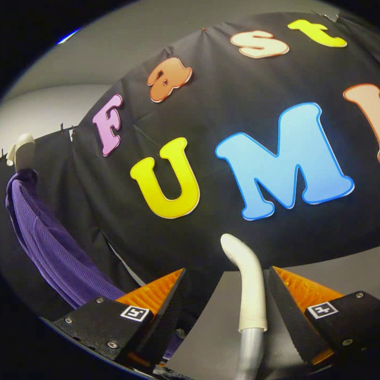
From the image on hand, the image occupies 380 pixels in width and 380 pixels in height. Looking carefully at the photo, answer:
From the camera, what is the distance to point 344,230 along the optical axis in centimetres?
34.3

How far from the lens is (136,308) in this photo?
0.070 m

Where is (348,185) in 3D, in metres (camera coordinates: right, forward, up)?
(0.420, 0.323, 0.020)

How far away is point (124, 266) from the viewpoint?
884mm

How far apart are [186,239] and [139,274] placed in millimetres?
462

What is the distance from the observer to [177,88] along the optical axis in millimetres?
574

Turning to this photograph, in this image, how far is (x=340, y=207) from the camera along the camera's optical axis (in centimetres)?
34.6

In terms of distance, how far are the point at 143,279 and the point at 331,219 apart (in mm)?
968

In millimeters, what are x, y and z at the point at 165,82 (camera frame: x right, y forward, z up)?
(-136, 603, 522)

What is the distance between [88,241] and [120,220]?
1.006 feet

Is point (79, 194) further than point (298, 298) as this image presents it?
Yes

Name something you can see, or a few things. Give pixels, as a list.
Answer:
- garment steamer wand [247,285]
- purple garment [53,248]

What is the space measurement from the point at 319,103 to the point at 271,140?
0.668 feet

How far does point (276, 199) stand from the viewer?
0.459 m

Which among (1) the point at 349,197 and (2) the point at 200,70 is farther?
(2) the point at 200,70

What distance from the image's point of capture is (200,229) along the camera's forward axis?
2.068ft

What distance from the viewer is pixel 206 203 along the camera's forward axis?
23.64 inches

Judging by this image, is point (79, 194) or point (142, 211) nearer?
point (142, 211)
